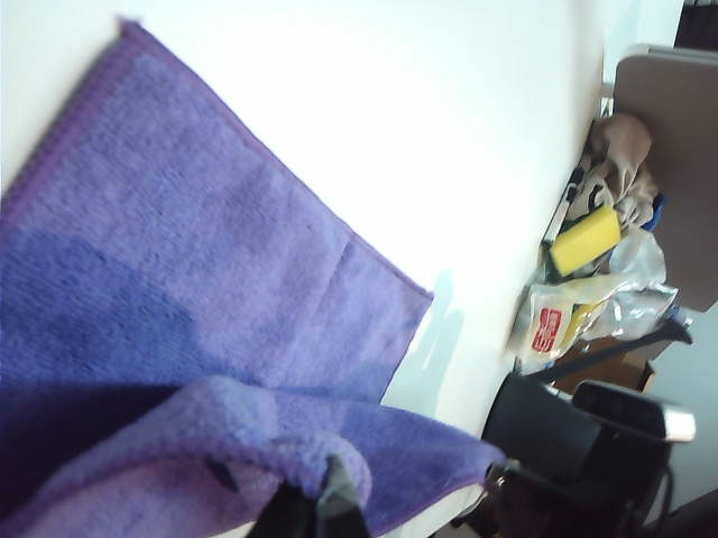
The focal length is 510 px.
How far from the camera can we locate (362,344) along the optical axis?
31.6 centimetres

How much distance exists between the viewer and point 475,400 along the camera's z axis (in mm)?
714

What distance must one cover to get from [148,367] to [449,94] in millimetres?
238

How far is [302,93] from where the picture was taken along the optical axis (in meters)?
0.200

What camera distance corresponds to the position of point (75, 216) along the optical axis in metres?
0.138

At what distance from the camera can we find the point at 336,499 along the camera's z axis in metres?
0.083

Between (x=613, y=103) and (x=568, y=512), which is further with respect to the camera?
(x=613, y=103)

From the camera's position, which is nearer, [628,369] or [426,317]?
[426,317]

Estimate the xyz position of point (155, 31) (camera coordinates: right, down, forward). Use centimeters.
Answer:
(-5.9, -6.6, 14.1)

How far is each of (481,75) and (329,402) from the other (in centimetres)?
24.2

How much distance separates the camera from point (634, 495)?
1.020 feet

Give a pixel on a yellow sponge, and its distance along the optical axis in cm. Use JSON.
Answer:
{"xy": [583, 238], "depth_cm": 76.2}

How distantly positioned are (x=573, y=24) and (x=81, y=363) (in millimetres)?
541

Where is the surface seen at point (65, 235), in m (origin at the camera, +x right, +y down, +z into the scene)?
(-0.081, -0.009, 0.137)

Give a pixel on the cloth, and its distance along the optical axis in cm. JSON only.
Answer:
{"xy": [226, 337], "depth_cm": 20.1}

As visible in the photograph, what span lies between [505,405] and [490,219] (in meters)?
0.467

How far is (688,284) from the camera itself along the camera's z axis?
1338mm

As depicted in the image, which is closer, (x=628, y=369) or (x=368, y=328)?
(x=368, y=328)

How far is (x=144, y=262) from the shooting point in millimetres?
159
